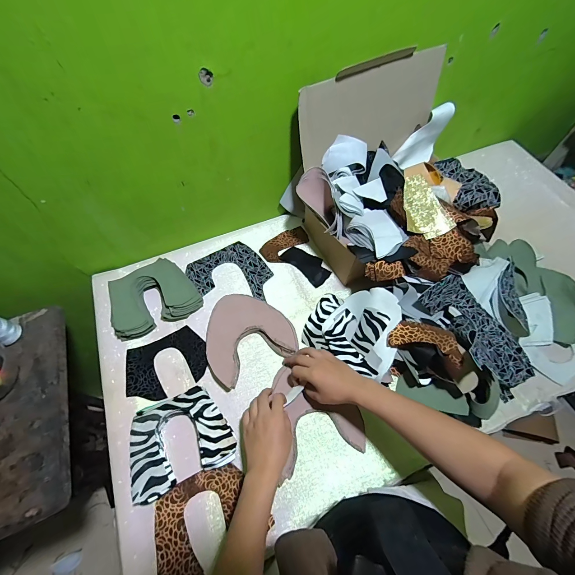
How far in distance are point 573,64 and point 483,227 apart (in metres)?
0.525

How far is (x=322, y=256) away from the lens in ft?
2.209

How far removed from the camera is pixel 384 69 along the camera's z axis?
513 mm

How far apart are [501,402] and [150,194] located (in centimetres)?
75.4

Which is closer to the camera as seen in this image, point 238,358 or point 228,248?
point 238,358

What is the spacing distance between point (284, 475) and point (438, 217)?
51.6 cm

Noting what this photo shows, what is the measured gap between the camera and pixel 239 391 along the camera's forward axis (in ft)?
1.765

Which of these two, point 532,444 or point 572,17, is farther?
point 532,444

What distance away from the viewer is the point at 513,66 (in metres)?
0.650

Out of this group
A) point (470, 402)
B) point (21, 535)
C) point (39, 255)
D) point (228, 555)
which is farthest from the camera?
point (21, 535)

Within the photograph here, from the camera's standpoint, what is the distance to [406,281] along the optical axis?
531mm

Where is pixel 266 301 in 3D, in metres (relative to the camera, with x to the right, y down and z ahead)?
(-0.045, 0.031, 0.622)

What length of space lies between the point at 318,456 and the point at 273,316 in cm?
25.9

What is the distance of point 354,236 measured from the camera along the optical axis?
583 millimetres

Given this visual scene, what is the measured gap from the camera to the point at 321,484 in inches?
18.29

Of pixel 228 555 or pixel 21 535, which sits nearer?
pixel 228 555

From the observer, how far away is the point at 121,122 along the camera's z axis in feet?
1.424

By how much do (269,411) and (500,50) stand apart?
88.2cm

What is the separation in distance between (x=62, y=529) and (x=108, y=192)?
1.199m

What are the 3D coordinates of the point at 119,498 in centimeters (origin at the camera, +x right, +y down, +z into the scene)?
(-26.5, 33.3, 45.3)

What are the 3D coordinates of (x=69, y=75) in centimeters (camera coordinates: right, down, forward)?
(-28.1, -27.3, 36.8)

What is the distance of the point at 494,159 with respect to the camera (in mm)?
812

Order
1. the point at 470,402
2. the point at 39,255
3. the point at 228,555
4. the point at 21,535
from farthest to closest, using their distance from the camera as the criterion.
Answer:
1. the point at 21,535
2. the point at 39,255
3. the point at 470,402
4. the point at 228,555
